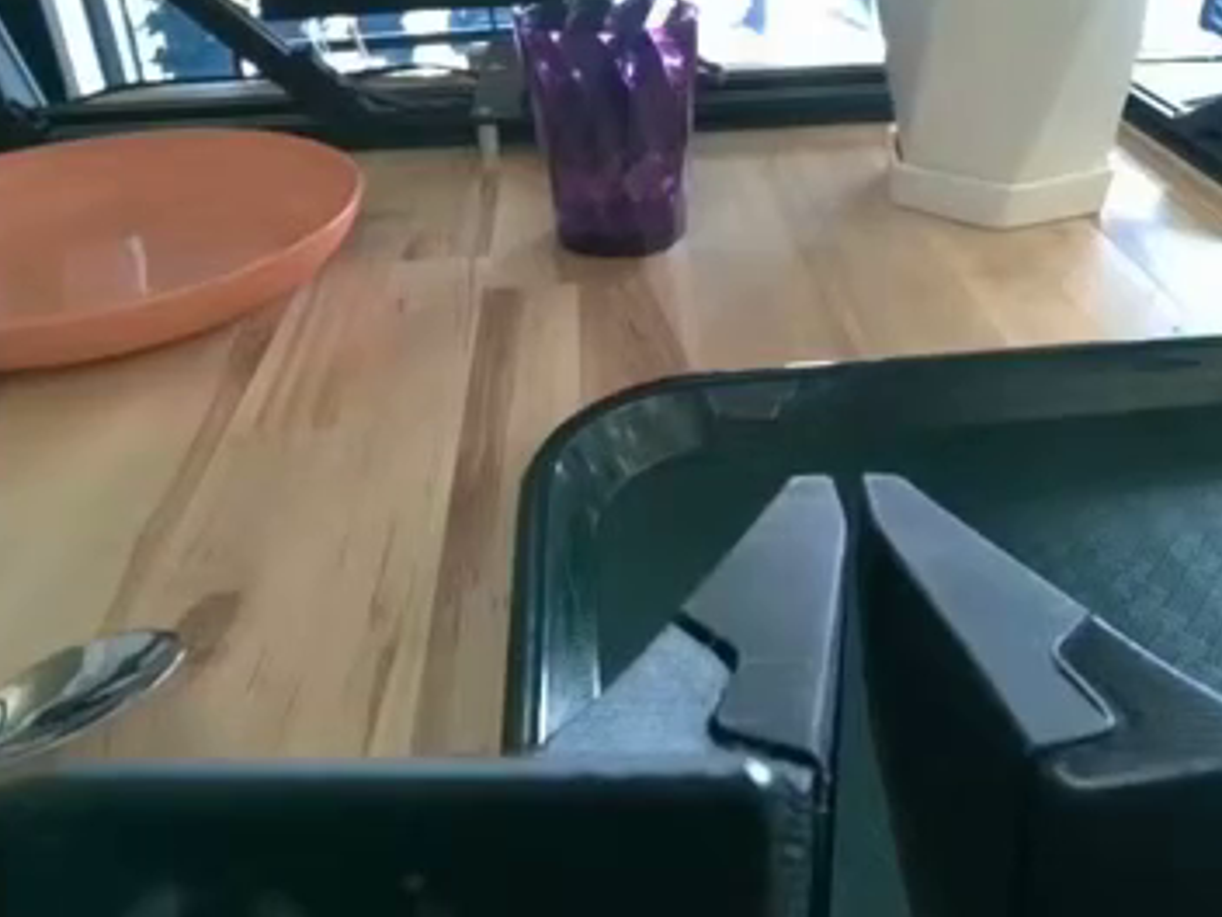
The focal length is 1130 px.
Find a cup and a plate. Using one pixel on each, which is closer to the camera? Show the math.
Cup: at (609, 46), depth ≈ 50.9 cm
Plate: at (60, 255), depth ≈ 57.0 cm
Depths: 50.9 < 57.0
Closer to the camera: cup
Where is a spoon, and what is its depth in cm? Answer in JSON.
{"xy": [85, 686], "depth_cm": 29.0}
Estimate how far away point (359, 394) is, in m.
0.447
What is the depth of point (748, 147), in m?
0.712
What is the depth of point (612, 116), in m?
0.528
